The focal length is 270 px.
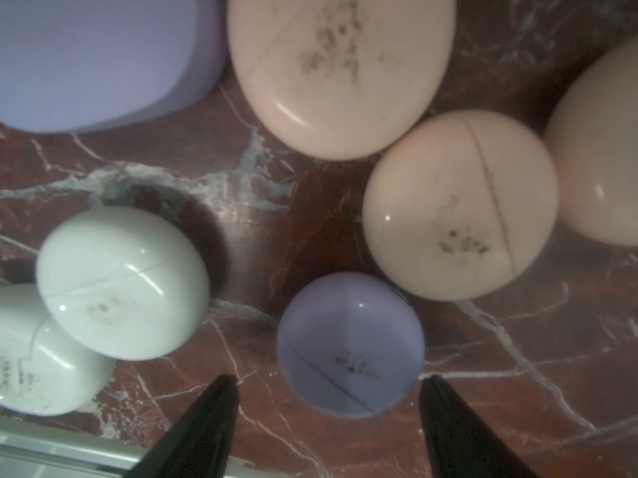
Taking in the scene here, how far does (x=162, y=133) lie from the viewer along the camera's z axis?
0.272 ft

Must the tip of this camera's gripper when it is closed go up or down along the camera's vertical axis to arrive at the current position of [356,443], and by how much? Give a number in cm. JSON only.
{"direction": "down", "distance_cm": 4.4}

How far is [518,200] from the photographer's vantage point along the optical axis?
63 mm

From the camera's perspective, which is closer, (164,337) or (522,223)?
(522,223)

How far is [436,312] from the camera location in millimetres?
101

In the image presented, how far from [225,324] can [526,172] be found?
0.356 ft

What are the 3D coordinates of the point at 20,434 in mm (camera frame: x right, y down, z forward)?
(-152, 93, 143)

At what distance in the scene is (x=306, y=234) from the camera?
92 millimetres

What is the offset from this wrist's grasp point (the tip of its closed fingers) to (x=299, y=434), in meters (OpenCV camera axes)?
(-0.013, 0.039, 0.036)

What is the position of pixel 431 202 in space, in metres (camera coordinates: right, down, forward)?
(0.027, -0.008, 0.064)

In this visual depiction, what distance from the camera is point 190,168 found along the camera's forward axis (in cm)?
8.6

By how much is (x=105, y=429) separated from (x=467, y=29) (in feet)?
0.701

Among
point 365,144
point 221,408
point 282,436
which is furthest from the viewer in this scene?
point 282,436

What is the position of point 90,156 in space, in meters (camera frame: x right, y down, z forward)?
(-0.072, -0.024, 0.087)

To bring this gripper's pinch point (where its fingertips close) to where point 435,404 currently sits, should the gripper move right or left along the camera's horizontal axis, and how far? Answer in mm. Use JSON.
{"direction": "right", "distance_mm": 33}

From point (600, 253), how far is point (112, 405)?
0.689 ft

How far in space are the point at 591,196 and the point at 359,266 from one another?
2.52 inches

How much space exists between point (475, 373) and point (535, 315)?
32mm

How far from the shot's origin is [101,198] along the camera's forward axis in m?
0.092

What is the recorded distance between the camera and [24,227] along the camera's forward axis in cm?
9.8

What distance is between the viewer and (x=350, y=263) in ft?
0.312

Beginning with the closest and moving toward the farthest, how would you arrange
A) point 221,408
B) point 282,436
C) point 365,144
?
point 365,144 → point 221,408 → point 282,436

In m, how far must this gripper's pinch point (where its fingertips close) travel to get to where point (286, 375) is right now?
0.016

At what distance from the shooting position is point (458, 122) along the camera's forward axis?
0.061 m

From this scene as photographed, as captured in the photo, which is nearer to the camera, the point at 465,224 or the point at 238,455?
the point at 465,224

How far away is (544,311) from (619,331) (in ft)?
0.103
